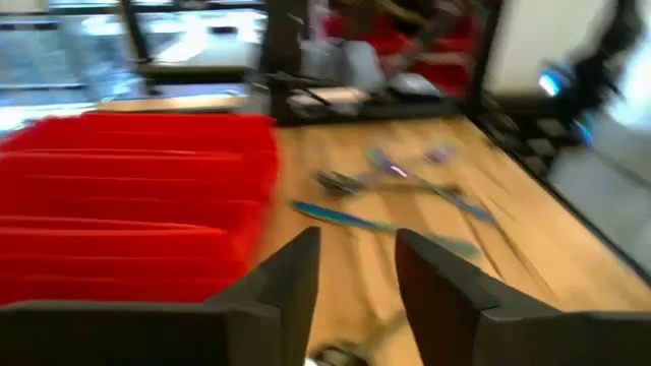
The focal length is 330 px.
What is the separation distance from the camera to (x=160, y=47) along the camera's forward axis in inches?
43.70

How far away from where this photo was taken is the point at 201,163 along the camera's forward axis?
13.24 inches

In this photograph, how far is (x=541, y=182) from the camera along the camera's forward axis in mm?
457

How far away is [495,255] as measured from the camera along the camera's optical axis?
35.3cm

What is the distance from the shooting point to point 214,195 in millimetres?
353

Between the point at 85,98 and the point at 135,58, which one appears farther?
the point at 85,98

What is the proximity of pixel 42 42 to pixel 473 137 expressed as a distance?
136.99 inches

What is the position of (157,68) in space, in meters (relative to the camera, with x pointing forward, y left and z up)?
(1.020, 0.535, 0.368)

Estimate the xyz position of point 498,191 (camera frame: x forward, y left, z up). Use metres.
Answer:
(0.443, -0.230, -0.007)

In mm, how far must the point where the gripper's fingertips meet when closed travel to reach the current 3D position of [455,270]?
40

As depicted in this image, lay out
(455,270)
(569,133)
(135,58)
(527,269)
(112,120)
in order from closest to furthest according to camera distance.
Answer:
(455,270)
(527,269)
(112,120)
(569,133)
(135,58)

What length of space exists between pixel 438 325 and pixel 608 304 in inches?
13.25

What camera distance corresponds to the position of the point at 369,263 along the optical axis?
34.8 cm

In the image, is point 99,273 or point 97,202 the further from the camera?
point 97,202

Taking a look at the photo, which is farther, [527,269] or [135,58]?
[135,58]

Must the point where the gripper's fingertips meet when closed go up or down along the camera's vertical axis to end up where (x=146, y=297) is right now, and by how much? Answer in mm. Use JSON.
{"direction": "down", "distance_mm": 74}

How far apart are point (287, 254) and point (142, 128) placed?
0.409m

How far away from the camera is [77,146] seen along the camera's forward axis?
0.417 m

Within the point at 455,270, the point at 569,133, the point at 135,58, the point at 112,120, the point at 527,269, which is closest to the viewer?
the point at 455,270

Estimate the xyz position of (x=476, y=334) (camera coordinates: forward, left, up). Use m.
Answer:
(0.058, -0.026, -0.026)

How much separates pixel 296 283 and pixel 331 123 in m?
0.572

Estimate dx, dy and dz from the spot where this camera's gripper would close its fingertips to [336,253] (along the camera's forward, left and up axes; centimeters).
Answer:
(25.2, 0.2, -5.5)

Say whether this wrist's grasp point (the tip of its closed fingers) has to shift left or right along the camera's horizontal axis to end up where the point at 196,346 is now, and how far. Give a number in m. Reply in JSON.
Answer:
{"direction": "left", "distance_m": 0.024}

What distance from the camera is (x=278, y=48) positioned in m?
0.531

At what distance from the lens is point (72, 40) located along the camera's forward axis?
267.0cm

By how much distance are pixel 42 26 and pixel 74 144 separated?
10.373 ft

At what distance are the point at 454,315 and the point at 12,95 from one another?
392.4cm
